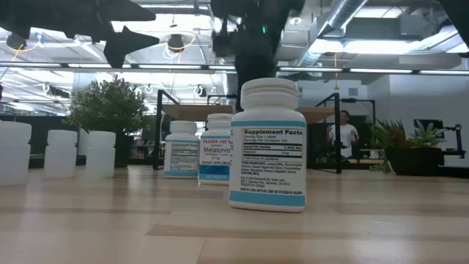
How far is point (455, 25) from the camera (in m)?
0.403
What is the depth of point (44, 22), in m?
0.376
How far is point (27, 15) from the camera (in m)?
0.368
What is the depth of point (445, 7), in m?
0.406
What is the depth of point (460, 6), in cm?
38.3
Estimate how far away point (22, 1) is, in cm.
35.9
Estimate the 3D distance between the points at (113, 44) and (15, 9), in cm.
13.5
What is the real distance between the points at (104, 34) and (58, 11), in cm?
6.6
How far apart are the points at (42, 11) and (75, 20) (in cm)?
4.7
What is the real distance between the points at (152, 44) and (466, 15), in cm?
52.3
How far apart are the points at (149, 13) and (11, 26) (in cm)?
20.5
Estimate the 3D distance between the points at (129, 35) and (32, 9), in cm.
13.7
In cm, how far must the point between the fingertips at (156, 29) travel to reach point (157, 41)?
2.5
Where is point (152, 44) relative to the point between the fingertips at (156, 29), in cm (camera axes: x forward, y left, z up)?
2.1, 1.4, -1.8
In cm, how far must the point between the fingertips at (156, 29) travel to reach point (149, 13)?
3.3
